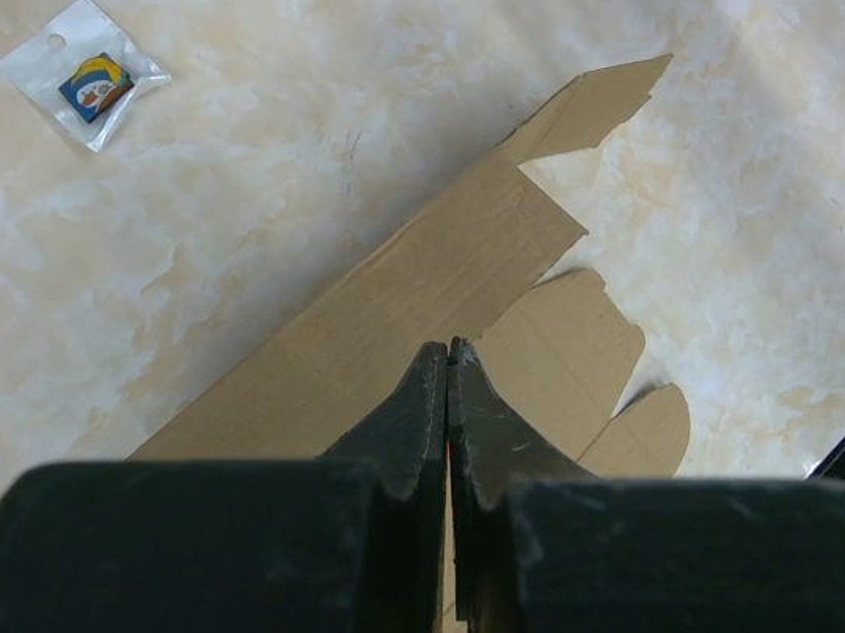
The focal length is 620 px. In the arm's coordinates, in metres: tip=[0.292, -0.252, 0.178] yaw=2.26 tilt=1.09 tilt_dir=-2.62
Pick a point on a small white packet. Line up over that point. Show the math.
Small white packet: at (82, 69)
Going straight down, the gripper lands at: (392, 370)
Error right in the picture ≈ -0.128 m
Error up in the picture ≈ 0.134 m
Picture right, in the arm's axes = (cos(yaw), sin(yaw)) = (cos(2.26), sin(2.26)) = (-0.636, 0.772)
Picture up, in the arm's axes = (-sin(yaw), cos(yaw)) = (-0.772, -0.636)
Move = error right × picture right + error up × picture up = -0.128 × (-0.636, 0.772) + 0.134 × (-0.772, -0.636) = (-0.022, -0.184) m
New position = tip + move = (0.292, -0.252) + (-0.022, -0.184) = (0.270, -0.436) m
Distance to move = √((-0.022)² + (-0.184)²) = 0.185 m
Lined up already (within 0.02 m)? 0.185 ≥ 0.02, so no
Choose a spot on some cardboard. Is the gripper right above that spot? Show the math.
Cardboard: at (479, 245)
Going straight down, the gripper lands at: (392, 370)
Error right in the picture ≈ 0.032 m
Error up in the picture ≈ 0.046 m
Picture right, in the arm's axes = (cos(yaw), sin(yaw)) = (cos(2.26), sin(2.26)) = (-0.636, 0.772)
Picture up, in the arm's axes = (-sin(yaw), cos(yaw)) = (-0.772, -0.636)
Move = error right × picture right + error up × picture up = 0.032 × (-0.636, 0.772) + 0.046 × (-0.772, -0.636) = (-0.056, -0.005) m
New position = tip + move = (0.292, -0.252) + (-0.056, -0.005) = (0.236, -0.257) m
Distance to move = √((-0.056)² + (-0.005)²) = 0.056 m
Lined up (within 0.02 m)? 0.056 ≥ 0.02, so no
